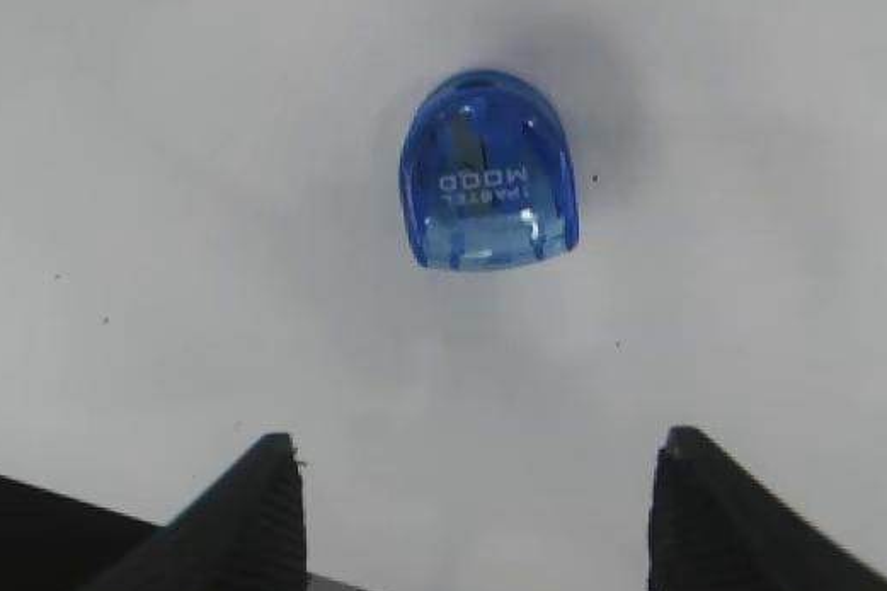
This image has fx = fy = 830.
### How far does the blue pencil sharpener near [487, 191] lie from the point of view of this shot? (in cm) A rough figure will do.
17

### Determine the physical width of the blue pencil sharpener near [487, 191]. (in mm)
35

